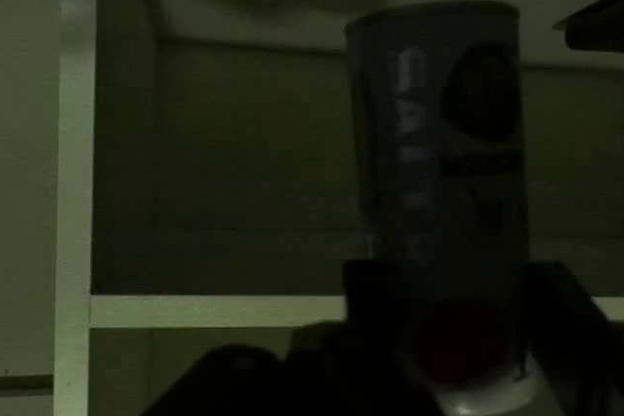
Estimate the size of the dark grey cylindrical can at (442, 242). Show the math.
Real size ≈ 8.2 cm
Opposite edges: (431, 4), (449, 386)
Apparent size = sqrt((449 - 431)^2 + (386 - 4)^2) = 382 px
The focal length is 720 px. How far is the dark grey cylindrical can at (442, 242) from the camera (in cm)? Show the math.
Distance from the camera = focal length * real size / apparent size = 720 * 8.2 / 382 = 15.5 cm
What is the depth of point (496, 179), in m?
0.157
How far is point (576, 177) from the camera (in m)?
0.728
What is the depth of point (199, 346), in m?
0.656
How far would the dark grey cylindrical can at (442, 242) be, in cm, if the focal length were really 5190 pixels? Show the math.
Distance from the camera = focal length * real size / apparent size = 5190 * 8.2 / 382 = 111.4 cm
